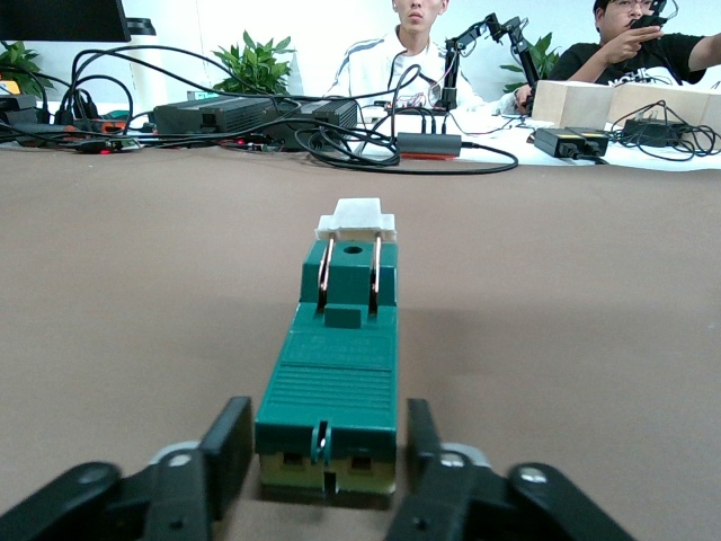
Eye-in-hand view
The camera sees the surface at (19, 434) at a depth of 0.161 m.
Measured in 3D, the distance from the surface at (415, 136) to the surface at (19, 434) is 0.568 m.
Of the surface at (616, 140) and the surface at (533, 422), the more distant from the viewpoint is the surface at (616, 140).
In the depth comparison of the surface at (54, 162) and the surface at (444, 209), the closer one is the surface at (444, 209).
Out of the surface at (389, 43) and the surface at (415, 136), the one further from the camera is the surface at (389, 43).
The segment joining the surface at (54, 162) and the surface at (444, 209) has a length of 0.504 m.
